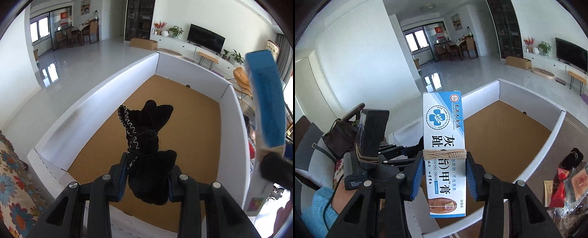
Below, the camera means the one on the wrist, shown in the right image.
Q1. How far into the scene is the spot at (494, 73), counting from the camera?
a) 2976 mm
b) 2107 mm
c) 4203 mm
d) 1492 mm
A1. b) 2107 mm

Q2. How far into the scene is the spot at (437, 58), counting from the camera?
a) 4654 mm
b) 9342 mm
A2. a) 4654 mm

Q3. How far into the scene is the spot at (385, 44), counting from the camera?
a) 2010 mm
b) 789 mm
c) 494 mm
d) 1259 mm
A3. d) 1259 mm

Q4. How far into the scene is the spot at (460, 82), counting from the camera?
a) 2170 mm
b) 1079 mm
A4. a) 2170 mm

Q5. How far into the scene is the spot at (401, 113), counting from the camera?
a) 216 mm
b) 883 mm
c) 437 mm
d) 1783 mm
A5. d) 1783 mm

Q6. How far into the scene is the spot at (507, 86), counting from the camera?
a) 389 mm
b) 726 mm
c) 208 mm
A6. a) 389 mm

